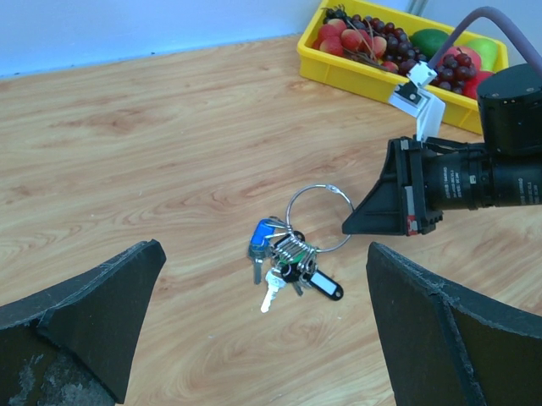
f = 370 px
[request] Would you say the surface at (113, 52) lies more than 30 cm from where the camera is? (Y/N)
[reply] Y.
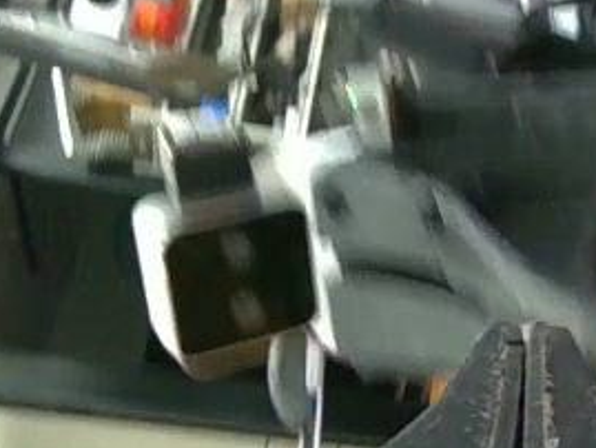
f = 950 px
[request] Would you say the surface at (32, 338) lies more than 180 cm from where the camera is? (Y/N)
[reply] Y.
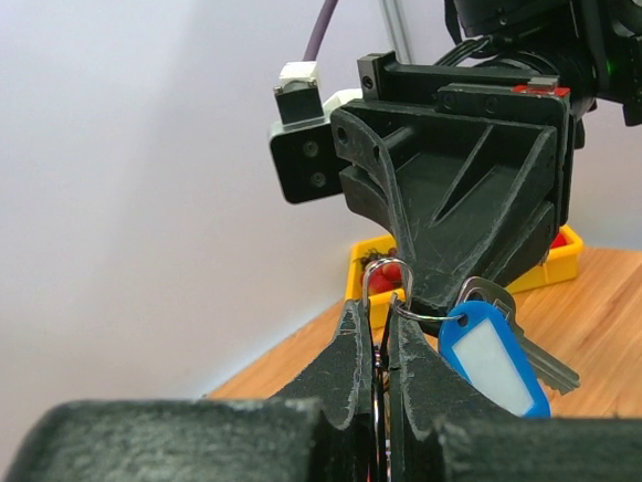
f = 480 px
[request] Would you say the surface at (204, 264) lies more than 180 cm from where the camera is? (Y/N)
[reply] N.
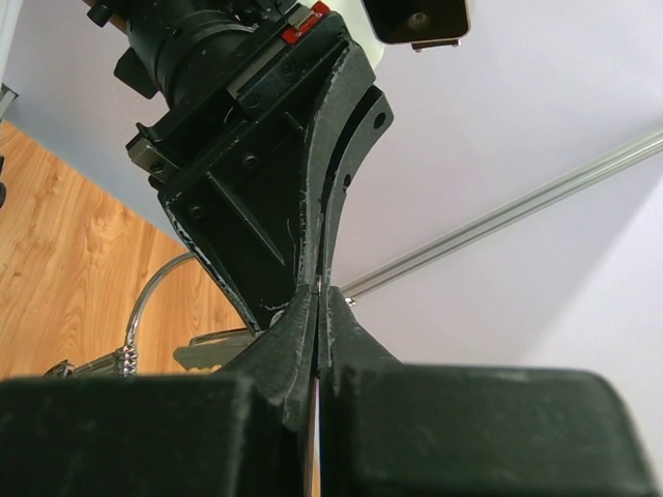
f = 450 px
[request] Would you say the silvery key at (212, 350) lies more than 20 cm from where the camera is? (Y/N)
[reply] N.
